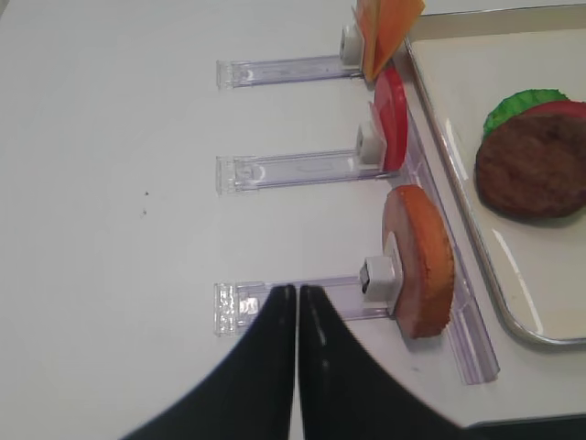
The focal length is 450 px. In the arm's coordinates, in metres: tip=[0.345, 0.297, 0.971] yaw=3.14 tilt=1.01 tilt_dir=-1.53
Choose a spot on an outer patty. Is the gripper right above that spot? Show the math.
Outer patty: at (532, 159)
Going straight down, the gripper lands at: (317, 429)
Gap right in the picture ≈ 0.163 m
Gap up in the picture ≈ 0.163 m
Picture right, in the arm's axes = (cos(yaw), sin(yaw)) = (cos(3.14), sin(3.14)) = (-1.000, 0.002)
Picture up, in the arm's axes = (-sin(yaw), cos(yaw)) = (-0.002, -1.000)
Move = gap right × picture right + gap up × picture up = 0.163 × (-1.000, 0.002) + 0.163 × (-0.002, -1.000) = (-0.163, -0.163) m
Goal = tip + move = (0.345, 0.297) + (-0.163, -0.163) = (0.182, 0.134) m
Length of the move = √((-0.163)² + (-0.163)²) = 0.231 m
Lined up (within 0.02 m)? 0.231 ≥ 0.02, so no
